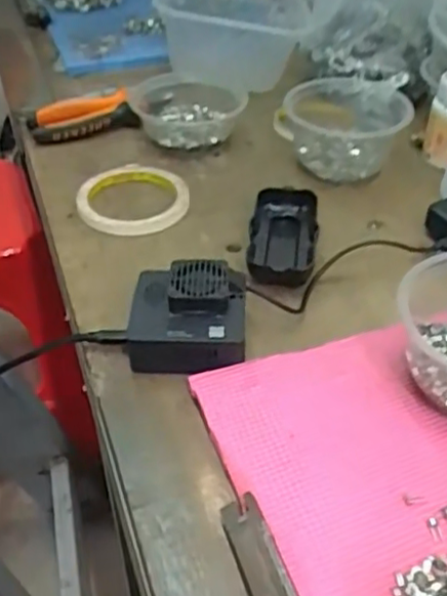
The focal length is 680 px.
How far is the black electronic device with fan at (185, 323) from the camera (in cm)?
47.0
